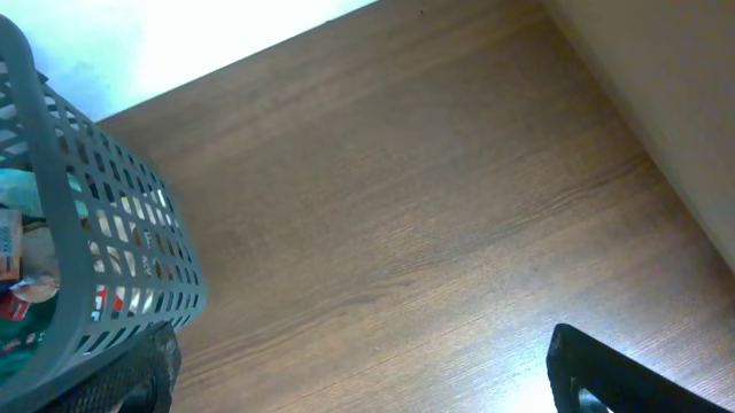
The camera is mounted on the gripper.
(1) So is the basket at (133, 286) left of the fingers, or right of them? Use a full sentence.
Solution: In the photo, the basket at (133, 286) is found to the left of the gripper.
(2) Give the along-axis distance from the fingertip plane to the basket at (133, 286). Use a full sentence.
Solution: Ignoring sideways offset, the basket at (133, 286) is ahead of the fingertips along the gripper's axis by 0.163 m.
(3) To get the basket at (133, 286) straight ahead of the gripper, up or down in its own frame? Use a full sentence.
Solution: In the tool frame, the vertical direction toward the basket at (133, 286) is down.
